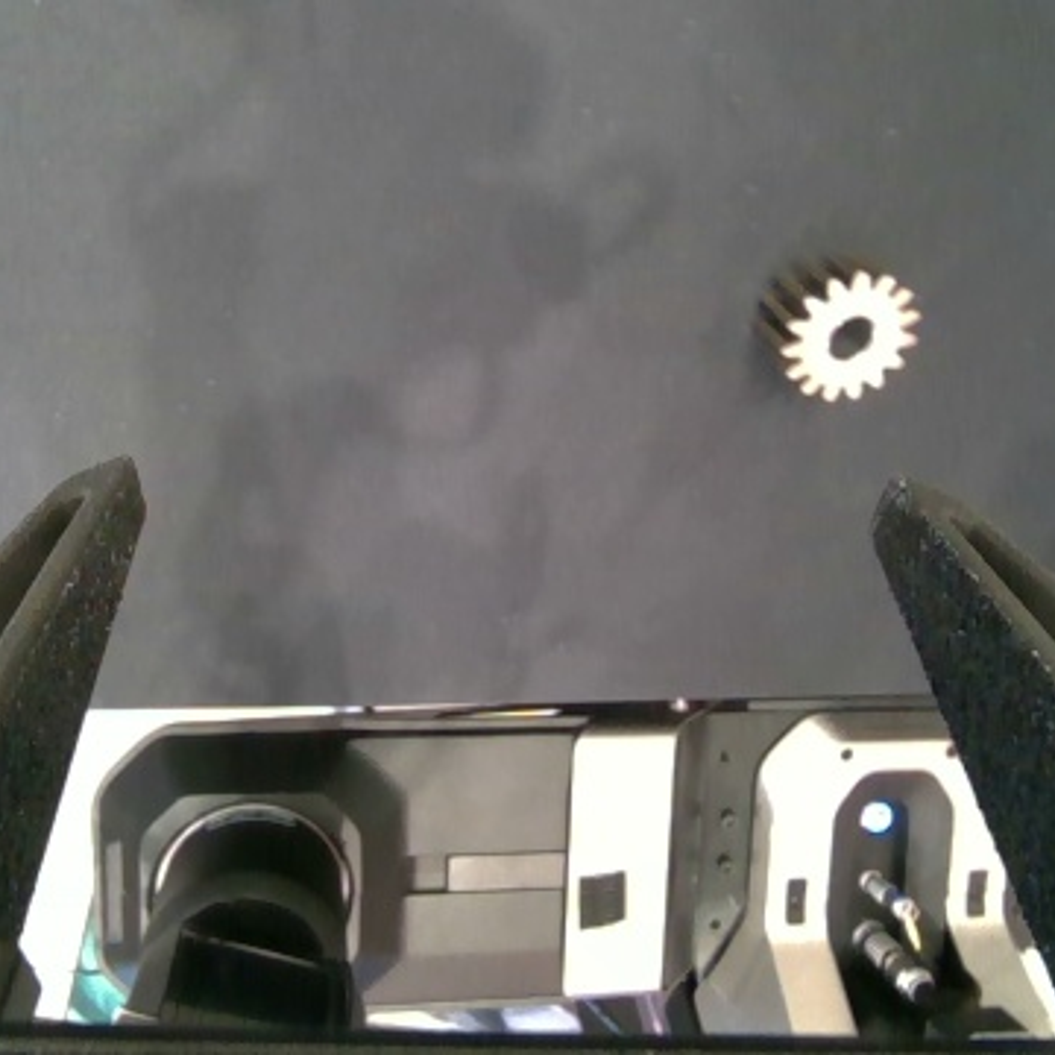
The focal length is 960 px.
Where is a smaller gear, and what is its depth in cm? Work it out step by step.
Pixel: (836, 312)
Edge pixels: (783, 357), (907, 291)
Apparent size = sqrt((907 - 783)**2 + (357 - 291)**2) = 140 px
True size ~ 4.1 cm
Distance = focal length * true size / apparent size = 960 * 4.1 / 140 = 28.1 cm
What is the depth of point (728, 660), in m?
0.396
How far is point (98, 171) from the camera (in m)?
0.269
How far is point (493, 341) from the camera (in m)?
0.309
